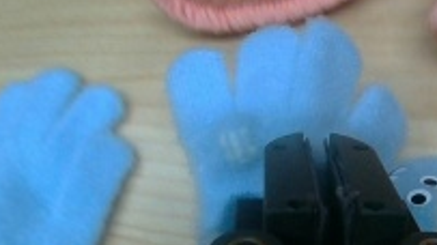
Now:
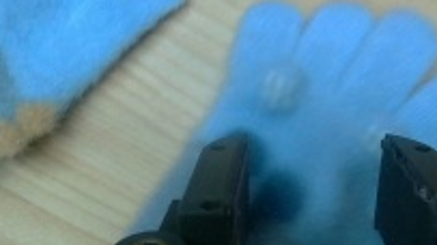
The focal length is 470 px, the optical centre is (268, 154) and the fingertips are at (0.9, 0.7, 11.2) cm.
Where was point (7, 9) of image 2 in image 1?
[2, 232]
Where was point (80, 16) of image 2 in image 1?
[61, 209]
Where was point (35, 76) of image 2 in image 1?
out of view
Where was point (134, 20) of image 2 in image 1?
[103, 191]
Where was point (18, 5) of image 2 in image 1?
[8, 224]
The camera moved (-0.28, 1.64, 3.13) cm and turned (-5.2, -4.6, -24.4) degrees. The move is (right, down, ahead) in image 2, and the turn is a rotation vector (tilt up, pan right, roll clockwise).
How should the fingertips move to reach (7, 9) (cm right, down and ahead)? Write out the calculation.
Match in image 1: (2, 232)
Lens distortion: small
Without the rotation = (2, 232) rotated by (5.2, 4.6, 24.4) degrees = (50, 84)
Parallax in y = 84 - 9 = 75 px
Pixels from centre = 84 - 154 = -70 px
Depth = (focal length · move down - pixels from centre · move ahead) / parallax = (470 · 1.64 - (-70) · 3.13) / 75 = (770.8 - (-219.1)) / 75 = 989.9 / 75 = 13.2 cm
Right of the camera = (x - centre x) · depth / focal length = (7 - 268) · 13.2 / 470 = -7.3 cm
Down from the camera = (y - centre y) · depth / focal length = (9 - 154) · 13.2 / 470 = -4.1 cm
From the fingertips = (right, down, depth) - fingertips = (-7.3, -4.1, 13.2) - (0.9, 0.7, 11.2) = (-8.2, -4.8, 2.0) cm
Would the fingertips close on that exact spot? no
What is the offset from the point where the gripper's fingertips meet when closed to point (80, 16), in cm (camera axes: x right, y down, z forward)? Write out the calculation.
Match in image 1: (61, 209)
Lens distortion: small
Without the rotation = (61, 209) rotated by (5.2, 4.6, 24.4) degrees = (108, 87)
Parallax in y = 87 - 16 = 71 px
Pixels from centre = 87 - 154 = -67 px
Depth = (focal length · move down - pixels from centre · move ahead) / parallax = (470 · 1.64 - (-67) · 3.13) / 71 = (770.8 - (-209.71)) / 71 = 980.51 / 71 = 13.8 cm
Right of the camera = (x - centre x) · depth / focal length = (80 - 268) · 13.8 / 470 = -5.5 cm
Down from the camera = (y - centre y) · depth / focal length = (16 - 154) · 13.8 / 470 = -4.1 cm
From the fingertips = (right, down, depth) - fingertips = (-5.5, -4.1, 13.8) - (0.9, 0.7, 11.2) = (-6.4, -4.8, 2.6) cm
Would the fingertips close on that exact spot? no
